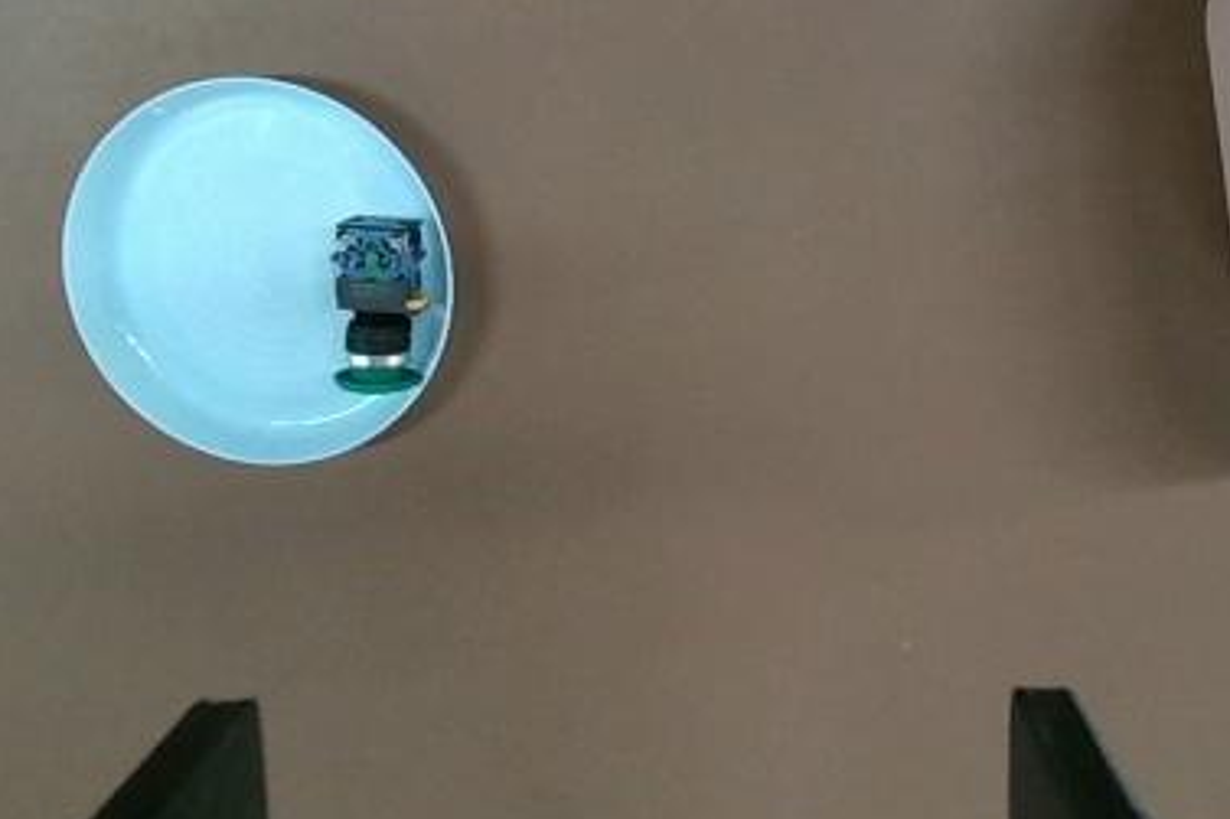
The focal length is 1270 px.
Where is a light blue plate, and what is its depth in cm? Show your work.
Position in the image: (210, 200)
Opposite edges: (115, 128), (399, 412)
Size in the image = √((399 − 115)² + (412 − 128)²) = 402 px
Real size ≈ 18.5 cm
Distance from the camera = focal length × real size ÷ size in the image = 1270 × 18.5 ÷ 402 = 58.4 cm
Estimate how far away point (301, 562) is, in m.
0.635
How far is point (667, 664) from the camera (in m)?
0.634
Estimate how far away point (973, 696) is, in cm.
62.7
